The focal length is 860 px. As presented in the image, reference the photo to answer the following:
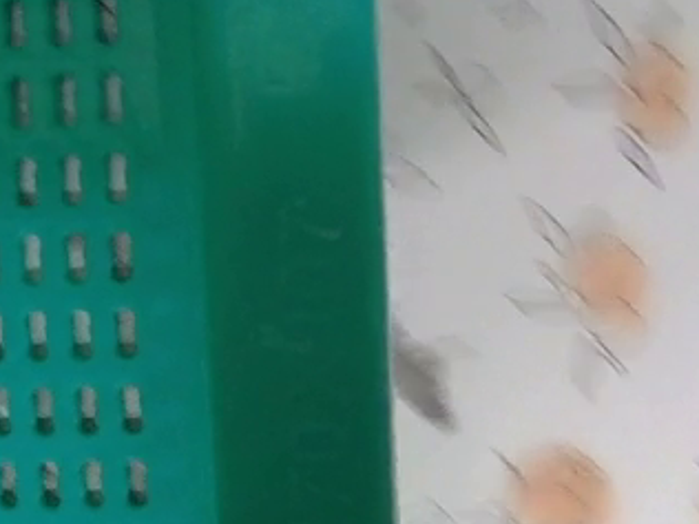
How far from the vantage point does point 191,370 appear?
0.496 ft

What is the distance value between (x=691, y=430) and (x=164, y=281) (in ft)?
0.336

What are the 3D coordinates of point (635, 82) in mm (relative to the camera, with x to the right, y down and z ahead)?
(52, -33, 161)

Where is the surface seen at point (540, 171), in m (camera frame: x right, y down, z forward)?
(0.035, -0.017, 0.163)

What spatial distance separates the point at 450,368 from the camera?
0.167m

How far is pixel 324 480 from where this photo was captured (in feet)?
0.197

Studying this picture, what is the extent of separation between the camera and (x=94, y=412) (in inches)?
6.05

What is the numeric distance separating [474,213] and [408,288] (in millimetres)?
19

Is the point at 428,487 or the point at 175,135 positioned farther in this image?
the point at 428,487

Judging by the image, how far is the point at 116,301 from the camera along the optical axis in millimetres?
152

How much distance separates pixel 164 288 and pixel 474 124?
6.4 cm

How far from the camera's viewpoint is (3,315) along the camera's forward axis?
6.06 inches

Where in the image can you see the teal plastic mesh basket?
(295,189)

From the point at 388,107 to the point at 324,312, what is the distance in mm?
109

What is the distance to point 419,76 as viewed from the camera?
162 mm

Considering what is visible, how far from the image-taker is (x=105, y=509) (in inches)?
6.10
